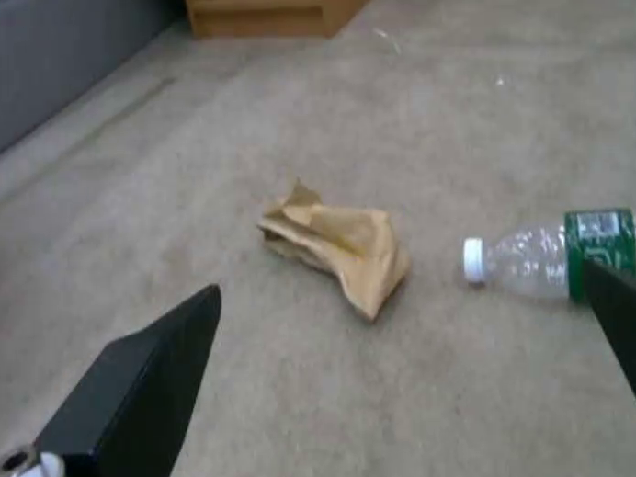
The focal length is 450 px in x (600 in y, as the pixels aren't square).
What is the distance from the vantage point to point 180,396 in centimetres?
10.5

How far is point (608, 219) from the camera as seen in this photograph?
14.00 inches

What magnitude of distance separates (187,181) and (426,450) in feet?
1.590

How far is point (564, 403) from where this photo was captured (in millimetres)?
332

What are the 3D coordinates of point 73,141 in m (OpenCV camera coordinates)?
(-0.443, -0.132, 0.874)

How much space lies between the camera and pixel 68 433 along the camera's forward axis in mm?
81

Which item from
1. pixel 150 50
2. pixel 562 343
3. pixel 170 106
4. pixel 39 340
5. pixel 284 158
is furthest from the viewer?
pixel 150 50

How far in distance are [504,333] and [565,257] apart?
0.239ft

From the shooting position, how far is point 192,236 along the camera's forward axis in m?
0.588

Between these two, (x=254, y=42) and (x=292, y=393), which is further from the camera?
(x=254, y=42)

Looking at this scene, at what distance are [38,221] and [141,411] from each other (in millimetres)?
703

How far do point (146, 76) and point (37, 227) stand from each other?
0.467m

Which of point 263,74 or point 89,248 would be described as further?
point 263,74

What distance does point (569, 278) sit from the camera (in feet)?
1.234

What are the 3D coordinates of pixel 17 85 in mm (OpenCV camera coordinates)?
(-563, -217, 914)

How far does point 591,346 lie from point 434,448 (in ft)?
0.503

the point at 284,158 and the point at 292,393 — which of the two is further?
the point at 284,158

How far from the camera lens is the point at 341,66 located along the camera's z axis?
2.958ft

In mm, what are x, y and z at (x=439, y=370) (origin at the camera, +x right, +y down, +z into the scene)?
(103, 84, 376)

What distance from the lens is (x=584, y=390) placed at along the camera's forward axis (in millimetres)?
335

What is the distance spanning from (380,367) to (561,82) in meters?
0.527

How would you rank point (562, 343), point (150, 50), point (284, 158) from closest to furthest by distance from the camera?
point (562, 343) → point (284, 158) → point (150, 50)

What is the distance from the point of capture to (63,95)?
100.3 centimetres
